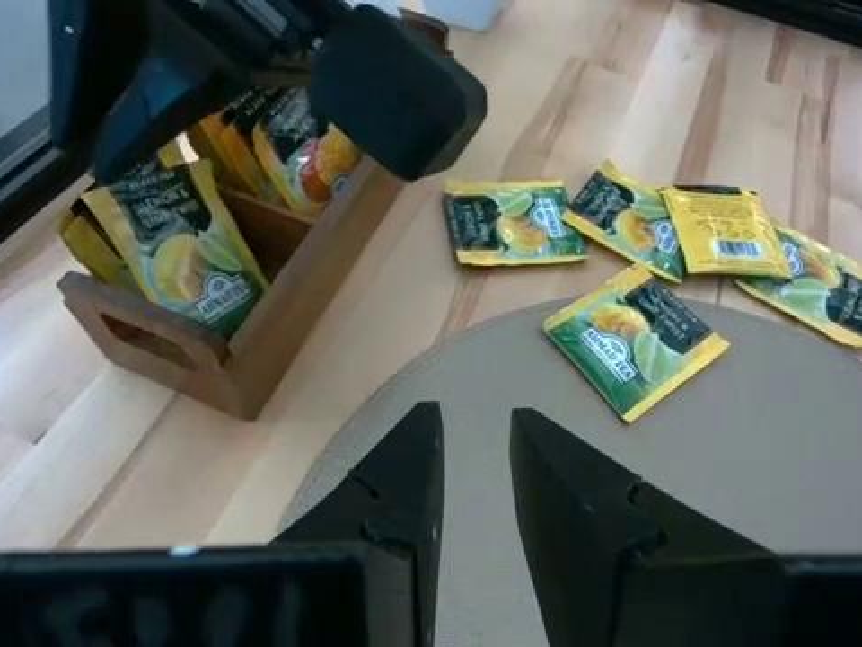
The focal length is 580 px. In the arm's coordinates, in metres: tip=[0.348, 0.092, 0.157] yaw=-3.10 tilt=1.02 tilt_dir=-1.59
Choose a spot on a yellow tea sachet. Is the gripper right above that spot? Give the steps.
Yellow tea sachet: pixel (634, 340)
Going straight down, the gripper lands at: (422, 611)
Error right in the picture ~ 0.106 m
Error up in the picture ~ 0.126 m
Picture right, in the arm's axes = (cos(yaw), sin(yaw)) = (cos(-3.10), sin(-3.10)) = (-0.999, -0.042)
Picture up, in the arm's axes = (-sin(yaw), cos(yaw)) = (0.042, -0.999)
Move = error right * picture right + error up * picture up = 0.106 * (-0.999, -0.042) + 0.126 * (0.042, -0.999) = (-0.101, -0.130) m
Goal = tip + move = (0.348, 0.092) + (-0.101, -0.130) = (0.247, -0.038) m
Distance to move = sqrt((-0.101)**2 + (-0.130)**2) = 0.165 m
Lined up (within 0.02 m)? 0.165 >= 0.02, so no
